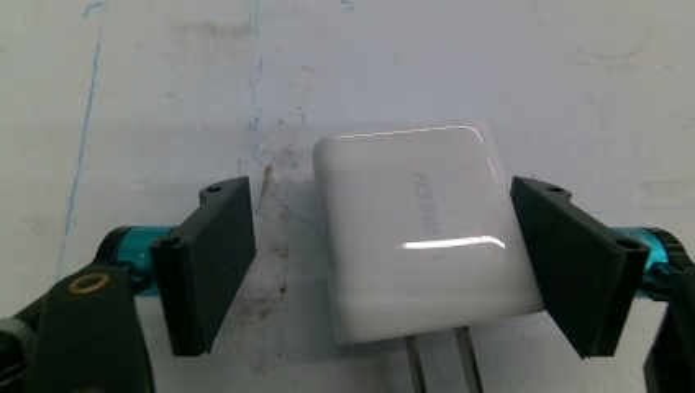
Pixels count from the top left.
Query: Which one is closer up, point (612, 303) or point (384, 85)? Format: JSON
Result: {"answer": "point (612, 303)"}
Query: Which is nearest the camera out of point (545, 367) and point (599, 169)? Format: JSON
Result: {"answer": "point (545, 367)"}
Query: Estimate the distance between the camera and point (666, 208). Use inches. A rough figure will do. Format: JSON
Result: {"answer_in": 5}
Query: How far is point (626, 128) from where the picture was taken? Use inches. A rough figure will do. Format: JSON
Result: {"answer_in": 5}
Query: Would you say point (217, 123) lies more than 10 in from where the camera is? Format: JSON
Result: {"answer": false}
Query: How far apart, point to point, are point (217, 123) and point (384, 85)? Use inches. A rough figure will do. Format: JSON
Result: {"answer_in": 2}
Query: Any idea how far point (599, 169) is from point (666, 208)? Use inches. A rough figure will do. Format: JSON
Result: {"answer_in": 1}
Query: Can you measure point (626, 128) to point (545, 367)? Use inches. A rough figure will do. Format: JSON
Result: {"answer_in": 4}
